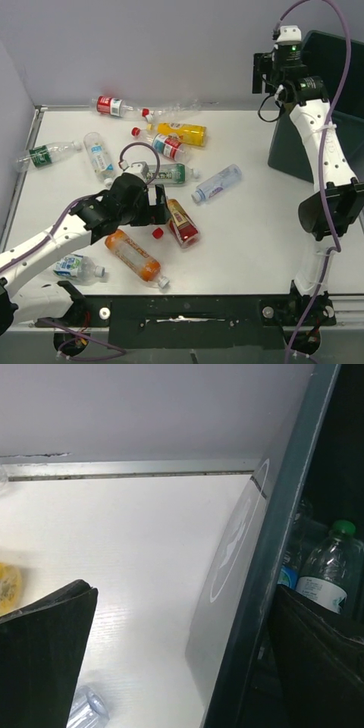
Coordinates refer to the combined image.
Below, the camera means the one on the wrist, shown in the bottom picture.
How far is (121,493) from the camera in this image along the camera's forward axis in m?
0.479

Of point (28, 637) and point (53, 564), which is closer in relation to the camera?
point (28, 637)

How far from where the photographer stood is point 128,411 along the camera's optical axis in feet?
1.295

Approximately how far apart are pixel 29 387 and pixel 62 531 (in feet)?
0.609

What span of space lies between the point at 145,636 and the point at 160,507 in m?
0.184

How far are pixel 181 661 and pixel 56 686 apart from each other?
35.2 cm

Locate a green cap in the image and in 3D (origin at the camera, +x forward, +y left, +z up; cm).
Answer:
(343, 527), at (46.8, -23.2, 2.7)

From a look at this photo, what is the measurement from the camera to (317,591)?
0.426m

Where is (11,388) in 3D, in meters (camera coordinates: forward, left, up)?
(0.342, 0.181, 0.167)

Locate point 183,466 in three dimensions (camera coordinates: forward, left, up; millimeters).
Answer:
(505, -3, 124)

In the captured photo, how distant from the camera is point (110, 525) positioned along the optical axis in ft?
1.530

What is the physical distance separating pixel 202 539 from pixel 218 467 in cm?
12.0

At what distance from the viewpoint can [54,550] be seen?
44.9 centimetres

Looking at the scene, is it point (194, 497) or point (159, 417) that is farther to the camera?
point (194, 497)

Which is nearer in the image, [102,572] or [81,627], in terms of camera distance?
[81,627]

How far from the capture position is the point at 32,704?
0.089 metres

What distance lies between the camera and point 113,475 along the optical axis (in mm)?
485

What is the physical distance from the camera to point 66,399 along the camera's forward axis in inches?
14.40
